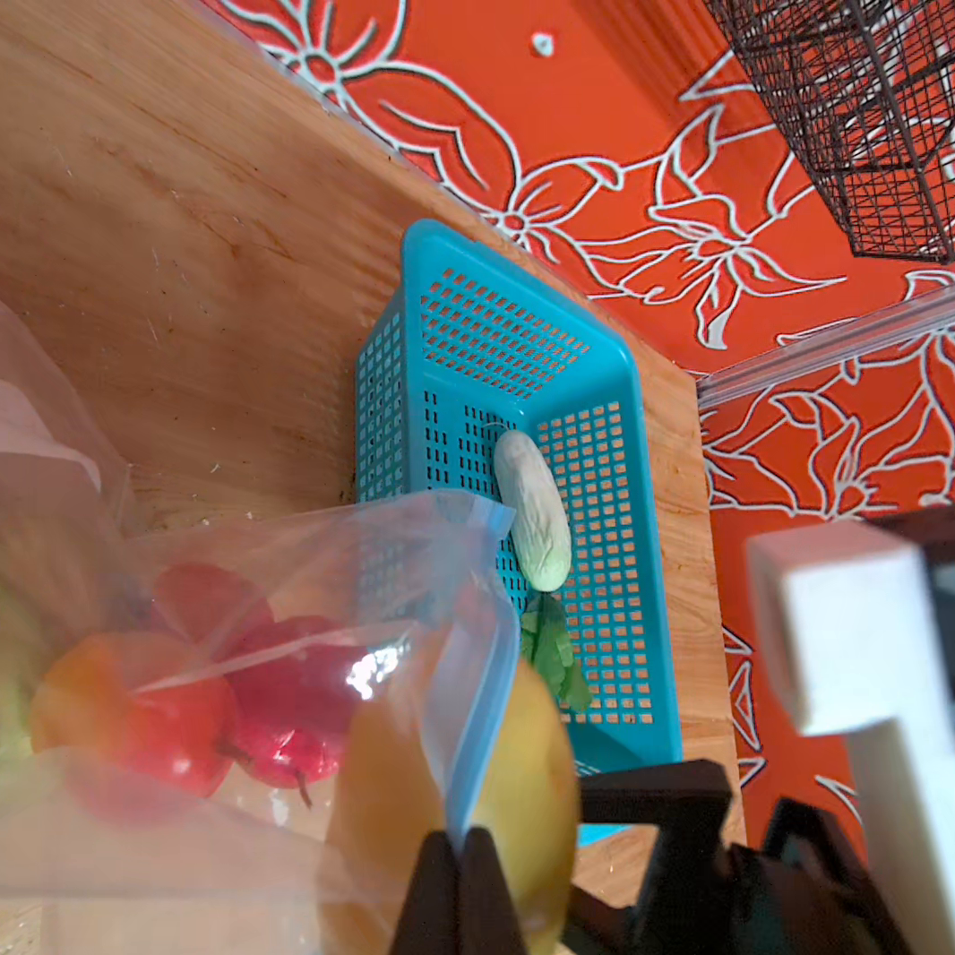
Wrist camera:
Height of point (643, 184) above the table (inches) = 5
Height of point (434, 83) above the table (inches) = 2
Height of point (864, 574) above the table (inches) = 13
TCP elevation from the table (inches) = 11
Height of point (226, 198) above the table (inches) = 0
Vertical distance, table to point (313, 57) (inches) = 0
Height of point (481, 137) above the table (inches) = 2
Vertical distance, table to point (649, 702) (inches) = 4
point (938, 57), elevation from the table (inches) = 13
